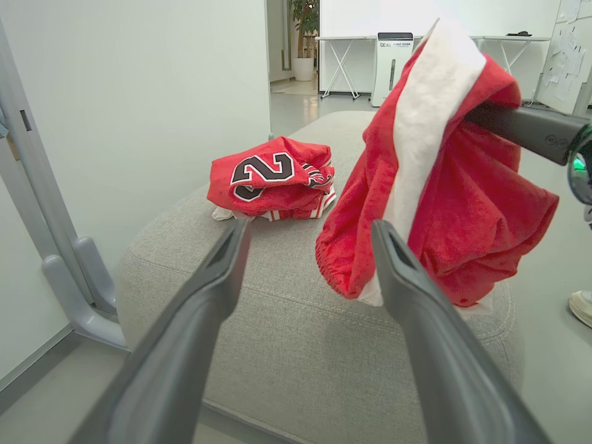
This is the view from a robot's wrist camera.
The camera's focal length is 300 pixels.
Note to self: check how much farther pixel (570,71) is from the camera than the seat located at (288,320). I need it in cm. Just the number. 166
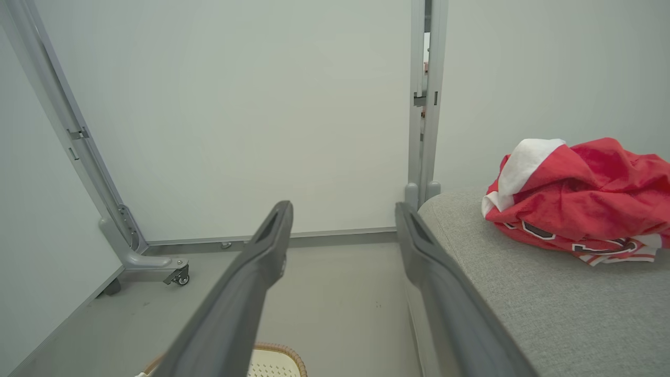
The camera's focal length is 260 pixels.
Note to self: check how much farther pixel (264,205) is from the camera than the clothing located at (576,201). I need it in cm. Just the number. 56
